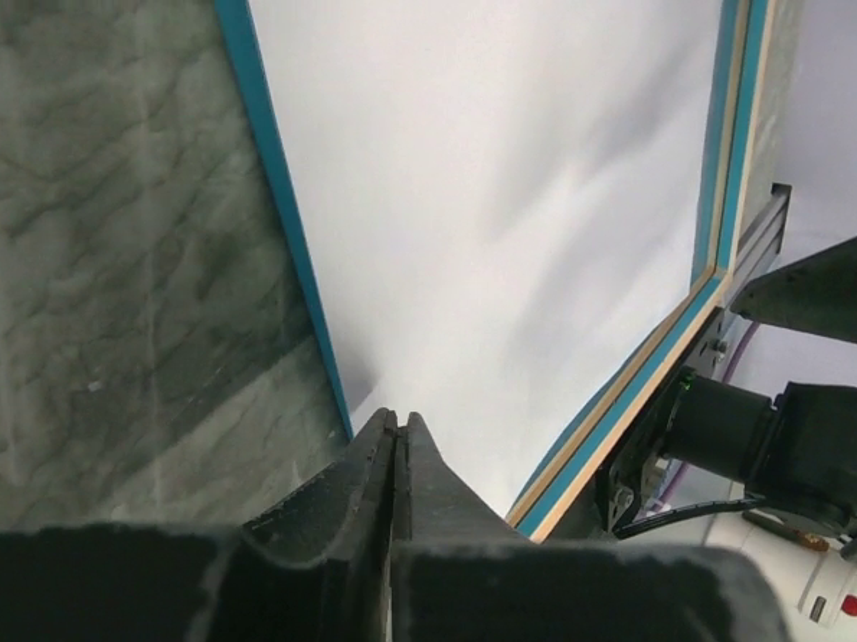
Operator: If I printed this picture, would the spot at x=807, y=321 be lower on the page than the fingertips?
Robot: No.
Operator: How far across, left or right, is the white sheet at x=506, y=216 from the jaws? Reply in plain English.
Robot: The sideways correction needed to align the end effector with the white sheet at x=506, y=216 is 3.5 centimetres right.
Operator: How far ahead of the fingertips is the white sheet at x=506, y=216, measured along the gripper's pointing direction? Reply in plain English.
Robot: The forward offset of the white sheet at x=506, y=216 from the gripper's fingertips along the gripper's pointing direction is 10.1 centimetres.
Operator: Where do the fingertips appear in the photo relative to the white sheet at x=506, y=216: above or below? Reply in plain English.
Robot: The fingertips appear below the white sheet at x=506, y=216 in the photo.
